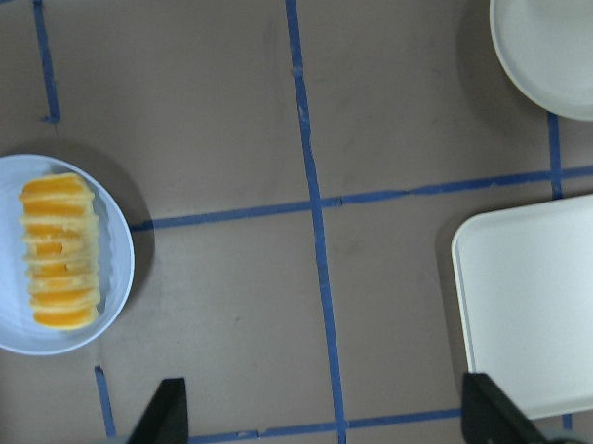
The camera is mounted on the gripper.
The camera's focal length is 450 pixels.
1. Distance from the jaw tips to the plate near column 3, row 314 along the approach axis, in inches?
11.4in.
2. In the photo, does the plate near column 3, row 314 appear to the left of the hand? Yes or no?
Yes.
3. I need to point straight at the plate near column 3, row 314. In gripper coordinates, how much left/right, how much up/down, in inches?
Left: 11.9in, down: 2.6in.
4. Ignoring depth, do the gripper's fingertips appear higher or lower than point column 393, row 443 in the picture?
Higher.
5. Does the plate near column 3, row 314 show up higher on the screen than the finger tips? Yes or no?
Yes.
